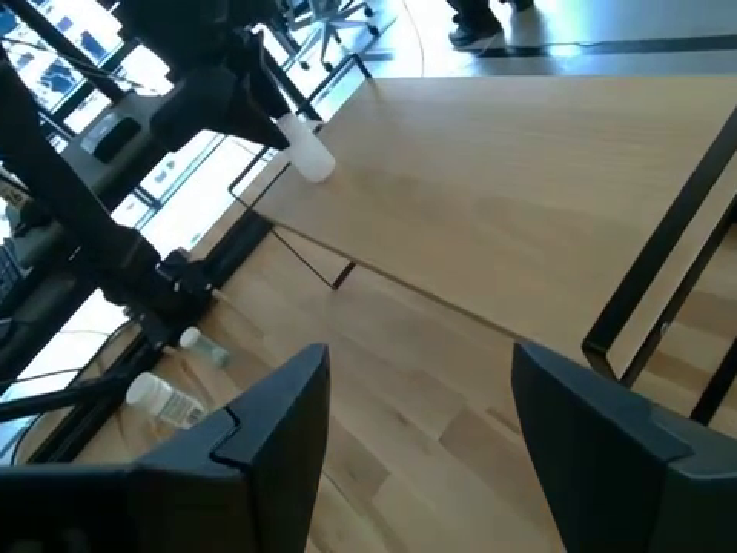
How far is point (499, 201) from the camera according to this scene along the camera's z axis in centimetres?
32.4

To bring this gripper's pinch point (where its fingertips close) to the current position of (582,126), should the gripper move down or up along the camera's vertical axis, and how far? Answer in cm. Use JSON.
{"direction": "up", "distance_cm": 11.7}

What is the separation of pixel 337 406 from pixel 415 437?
0.101m

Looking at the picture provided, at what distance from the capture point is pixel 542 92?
1.194 feet

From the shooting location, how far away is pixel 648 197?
261mm

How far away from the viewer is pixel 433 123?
1.389 ft

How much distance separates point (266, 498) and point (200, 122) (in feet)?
1.217

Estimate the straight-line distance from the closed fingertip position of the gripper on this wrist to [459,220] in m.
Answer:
0.238

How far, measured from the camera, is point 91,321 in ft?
3.162

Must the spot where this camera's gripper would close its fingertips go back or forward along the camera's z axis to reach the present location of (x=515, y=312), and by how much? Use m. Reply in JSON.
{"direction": "forward", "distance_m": 0.159}

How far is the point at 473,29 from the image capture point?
2.633 metres

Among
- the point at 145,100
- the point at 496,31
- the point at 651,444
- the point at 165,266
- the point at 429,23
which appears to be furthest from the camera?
the point at 429,23

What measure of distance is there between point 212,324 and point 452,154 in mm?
472

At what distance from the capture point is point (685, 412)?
328 mm

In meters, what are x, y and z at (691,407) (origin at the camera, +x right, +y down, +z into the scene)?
(0.218, 0.089, 0.326)

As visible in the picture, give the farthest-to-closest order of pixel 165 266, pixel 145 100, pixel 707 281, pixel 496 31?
1. pixel 496 31
2. pixel 145 100
3. pixel 165 266
4. pixel 707 281

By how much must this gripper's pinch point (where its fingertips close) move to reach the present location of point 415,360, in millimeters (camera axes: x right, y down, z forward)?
(32, 62, 372)

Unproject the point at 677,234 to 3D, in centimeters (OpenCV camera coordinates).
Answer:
(13.0, -1.8, 20.4)

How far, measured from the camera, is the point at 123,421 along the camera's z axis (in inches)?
27.56

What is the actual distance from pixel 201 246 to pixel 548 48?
197.0cm

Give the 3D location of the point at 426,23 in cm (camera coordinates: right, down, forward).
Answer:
(35.8, -156.4, 306.1)

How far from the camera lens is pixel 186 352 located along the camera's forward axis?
715 mm

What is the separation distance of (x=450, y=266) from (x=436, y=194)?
0.239 feet

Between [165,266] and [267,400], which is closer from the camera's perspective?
[267,400]

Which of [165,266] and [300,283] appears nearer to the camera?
[300,283]

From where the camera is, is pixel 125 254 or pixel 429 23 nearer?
pixel 125 254

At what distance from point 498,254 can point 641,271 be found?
10.3cm
